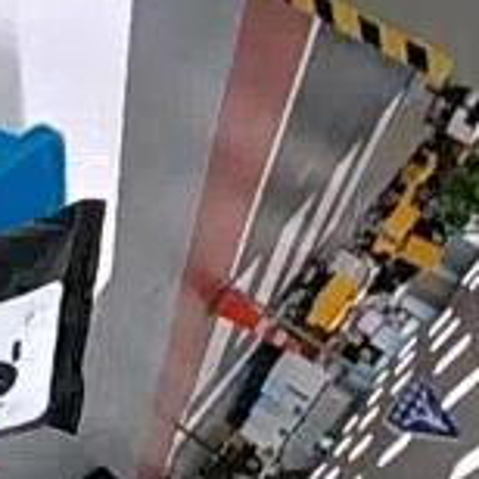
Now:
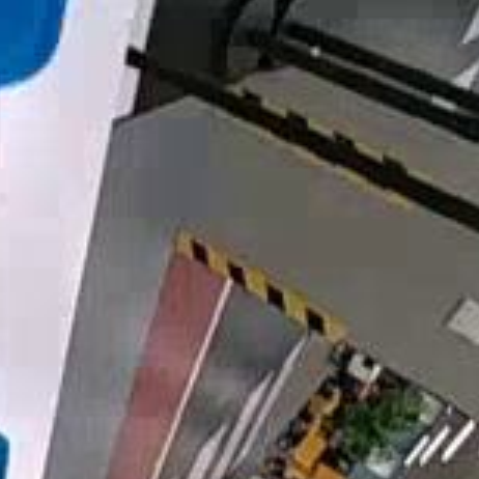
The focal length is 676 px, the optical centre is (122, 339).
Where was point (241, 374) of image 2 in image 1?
[325, 146]
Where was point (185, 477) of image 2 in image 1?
[269, 255]
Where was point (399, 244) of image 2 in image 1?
out of view
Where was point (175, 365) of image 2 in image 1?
[255, 132]
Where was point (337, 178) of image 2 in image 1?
out of view
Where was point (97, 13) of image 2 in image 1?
out of view
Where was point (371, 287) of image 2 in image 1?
out of view
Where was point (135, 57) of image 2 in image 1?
out of view
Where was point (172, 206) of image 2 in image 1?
out of view
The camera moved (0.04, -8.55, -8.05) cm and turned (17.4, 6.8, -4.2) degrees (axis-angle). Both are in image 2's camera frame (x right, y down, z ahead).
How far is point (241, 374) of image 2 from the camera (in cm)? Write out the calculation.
Same point in image 1: (325, 146)
Lens distortion: small
With the camera's turn undone = (325, 146) rotated by (-17.4, -6.8, 4.2) degrees = (240, 370)
Disparity in y = 370 - 374 = -4 px, too small to triangulate
Depth: about 552.0 cm
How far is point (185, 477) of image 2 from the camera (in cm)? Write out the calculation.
Same point in image 1: (269, 255)
Lens distortion: small
With the camera's turn undone = (269, 255) rotated by (-17.4, -6.8, 4.2) degrees = (185, 470)
Disparity in y = 470 - 477 = -7 px, too small to triangulate
Depth: about 589.5 cm
